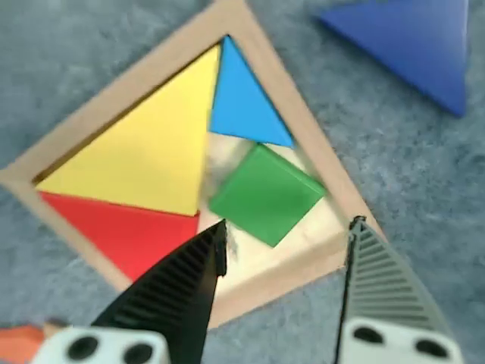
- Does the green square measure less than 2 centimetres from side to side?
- no
